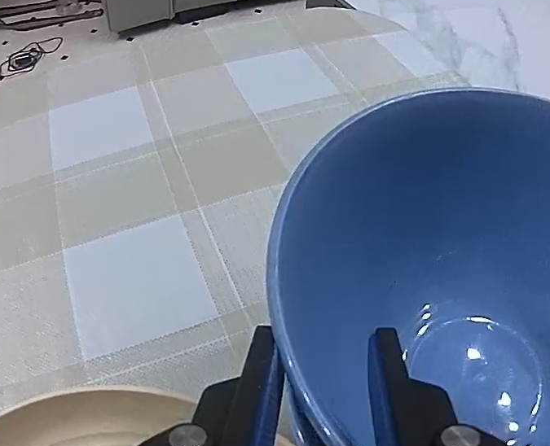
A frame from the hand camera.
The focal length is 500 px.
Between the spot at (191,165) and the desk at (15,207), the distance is 15 centimeters.
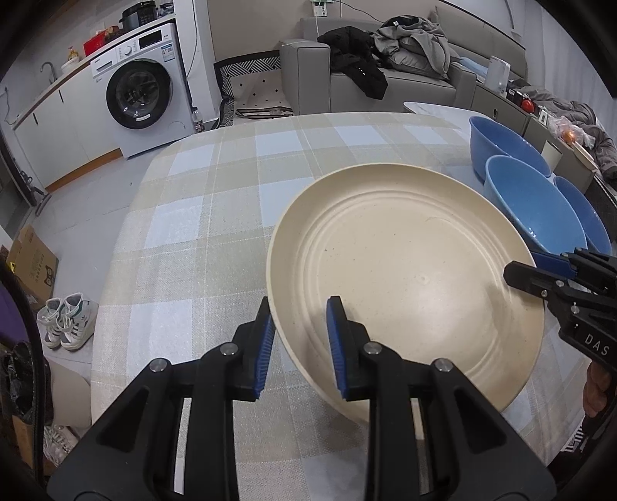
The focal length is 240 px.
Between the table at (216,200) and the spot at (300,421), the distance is 28 centimeters.
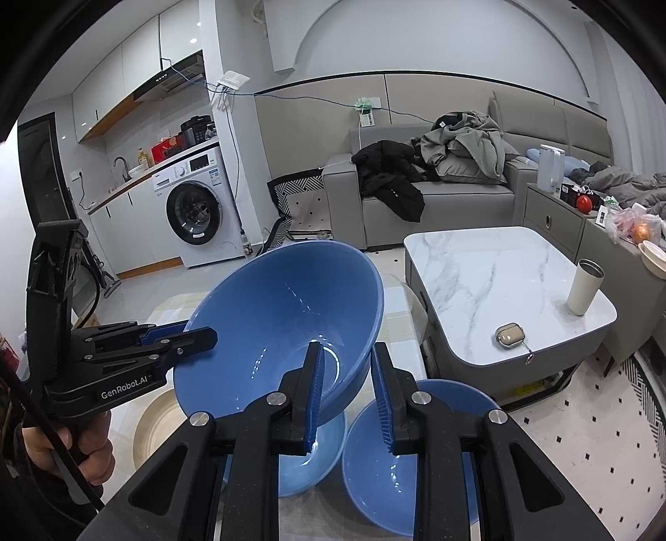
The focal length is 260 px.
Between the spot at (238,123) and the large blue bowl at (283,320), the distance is 182 centimeters.
